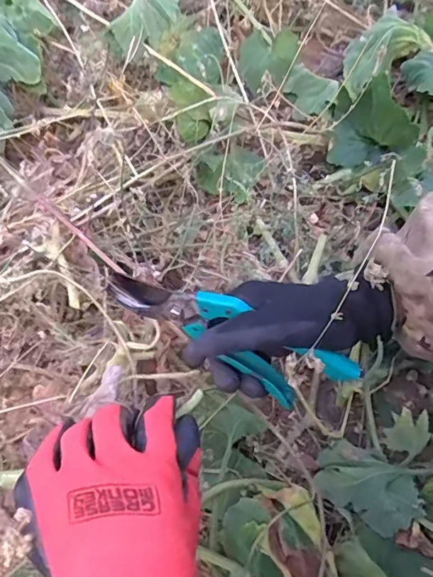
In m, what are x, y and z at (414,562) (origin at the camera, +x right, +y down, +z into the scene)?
(0.220, 0.306, 0.515)

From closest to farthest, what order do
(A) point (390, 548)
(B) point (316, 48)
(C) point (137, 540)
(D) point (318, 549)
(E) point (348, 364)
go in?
(C) point (137, 540), (E) point (348, 364), (D) point (318, 549), (A) point (390, 548), (B) point (316, 48)

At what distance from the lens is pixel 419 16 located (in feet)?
2.414

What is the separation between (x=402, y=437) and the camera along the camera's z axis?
519mm

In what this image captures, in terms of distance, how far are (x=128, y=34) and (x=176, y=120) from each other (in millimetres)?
135

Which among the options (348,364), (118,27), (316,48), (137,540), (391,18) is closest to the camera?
(137,540)

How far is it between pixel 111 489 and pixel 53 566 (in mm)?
50

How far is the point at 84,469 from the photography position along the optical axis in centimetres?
25.3

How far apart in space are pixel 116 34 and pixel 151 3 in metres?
0.066

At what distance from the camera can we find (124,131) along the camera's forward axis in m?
0.659

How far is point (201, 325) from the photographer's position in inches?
14.24

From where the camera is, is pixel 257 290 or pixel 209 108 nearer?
pixel 257 290

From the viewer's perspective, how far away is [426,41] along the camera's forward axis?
740 millimetres

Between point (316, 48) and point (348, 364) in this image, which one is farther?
point (316, 48)

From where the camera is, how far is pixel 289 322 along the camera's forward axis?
322 mm

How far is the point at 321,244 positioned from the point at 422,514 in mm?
314

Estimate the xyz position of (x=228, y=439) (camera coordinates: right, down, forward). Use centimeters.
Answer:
(1.4, 17.9, 54.9)

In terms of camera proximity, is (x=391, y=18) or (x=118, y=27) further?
(x=391, y=18)

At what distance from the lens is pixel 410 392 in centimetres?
60.3

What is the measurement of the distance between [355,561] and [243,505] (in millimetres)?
127

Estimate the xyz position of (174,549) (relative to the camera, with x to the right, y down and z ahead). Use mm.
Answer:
(-21, 134, 236)

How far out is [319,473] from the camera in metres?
0.520

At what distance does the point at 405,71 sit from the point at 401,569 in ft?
2.260
